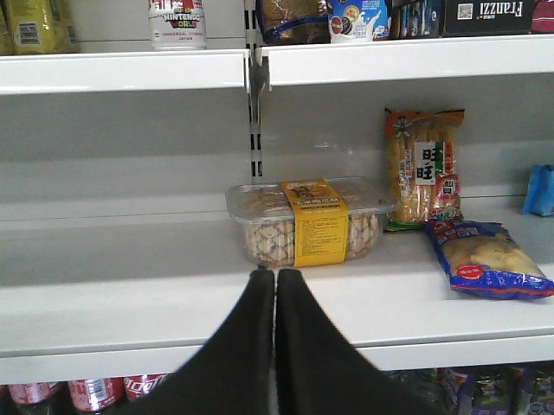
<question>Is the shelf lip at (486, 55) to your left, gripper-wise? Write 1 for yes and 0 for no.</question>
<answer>0</answer>
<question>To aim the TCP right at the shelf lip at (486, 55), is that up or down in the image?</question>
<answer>Up.</answer>
